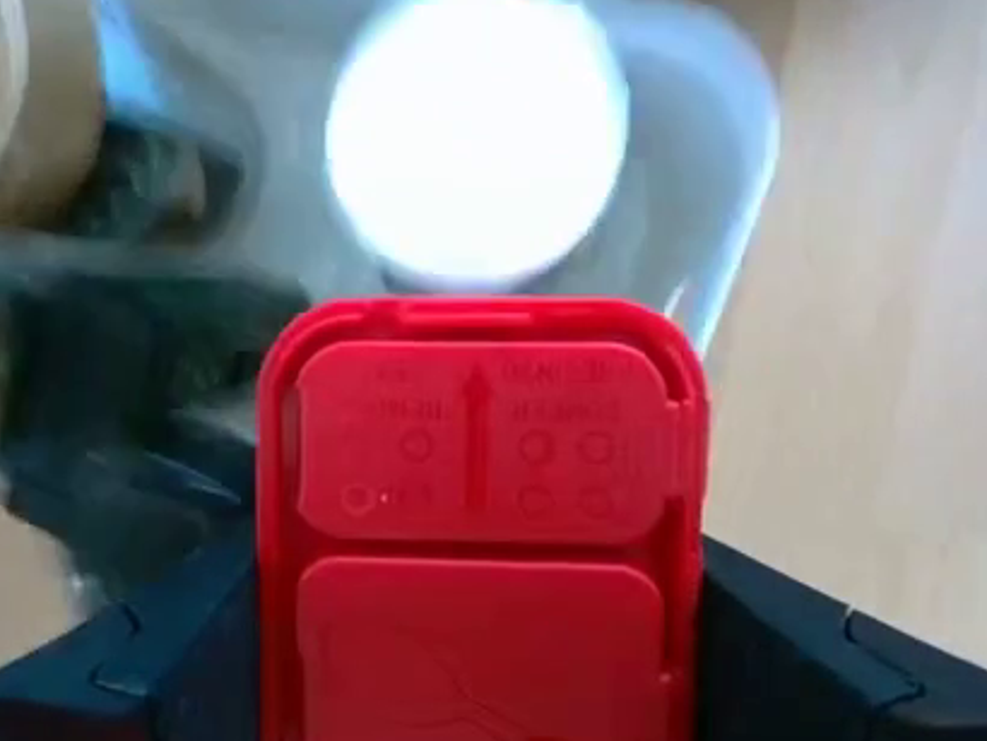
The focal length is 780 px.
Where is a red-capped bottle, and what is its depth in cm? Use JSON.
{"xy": [477, 544], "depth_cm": 7.8}
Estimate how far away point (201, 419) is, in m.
0.168
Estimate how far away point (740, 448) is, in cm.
22.3
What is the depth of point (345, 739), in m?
0.083
